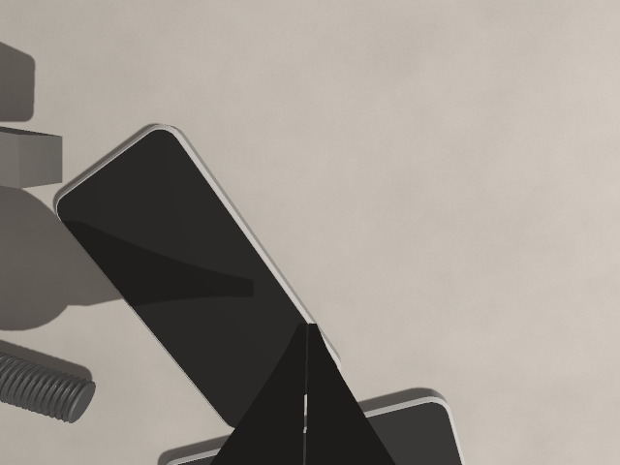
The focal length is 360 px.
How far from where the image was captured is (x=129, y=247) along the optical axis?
163 millimetres

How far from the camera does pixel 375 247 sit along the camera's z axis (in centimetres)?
16.8

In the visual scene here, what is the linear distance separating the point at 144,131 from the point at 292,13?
81 millimetres

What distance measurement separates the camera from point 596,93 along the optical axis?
149 millimetres

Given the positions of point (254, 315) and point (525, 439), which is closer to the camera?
point (254, 315)

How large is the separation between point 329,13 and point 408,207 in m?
0.088

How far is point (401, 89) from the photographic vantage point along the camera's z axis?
0.151 metres

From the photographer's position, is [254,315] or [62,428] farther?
[62,428]

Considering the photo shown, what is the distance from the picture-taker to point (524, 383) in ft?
0.598

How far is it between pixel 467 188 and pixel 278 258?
0.302ft

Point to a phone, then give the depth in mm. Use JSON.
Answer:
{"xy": [188, 266], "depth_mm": 164}

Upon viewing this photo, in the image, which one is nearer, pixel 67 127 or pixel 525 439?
pixel 67 127

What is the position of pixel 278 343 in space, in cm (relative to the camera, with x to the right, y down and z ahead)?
(-1.5, 5.4, 17.2)

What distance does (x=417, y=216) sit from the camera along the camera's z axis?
0.537 feet

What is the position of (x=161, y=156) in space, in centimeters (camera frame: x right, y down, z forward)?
(-6.4, -3.3, 15.3)

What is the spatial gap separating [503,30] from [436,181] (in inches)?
2.55

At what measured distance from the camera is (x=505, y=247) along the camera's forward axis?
16.6 cm

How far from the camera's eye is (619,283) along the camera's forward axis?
16.8 cm
